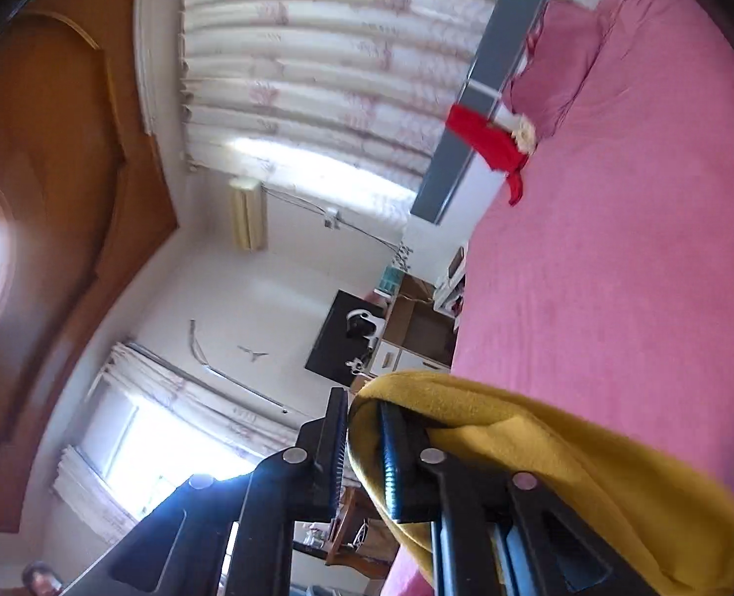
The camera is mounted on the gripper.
**quick q: point (x=371, y=113) under 0.8 meters from the cam?**
No

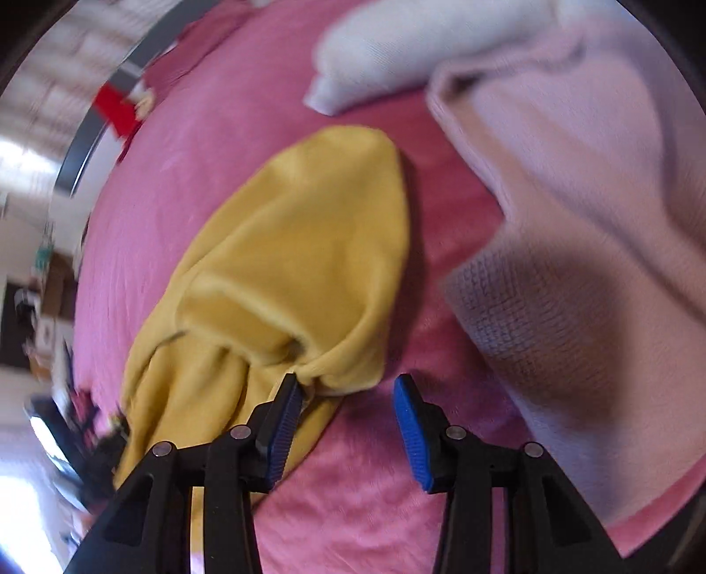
**quick q: point (x=340, y=259) under 0.06 meters from the cam?**
No

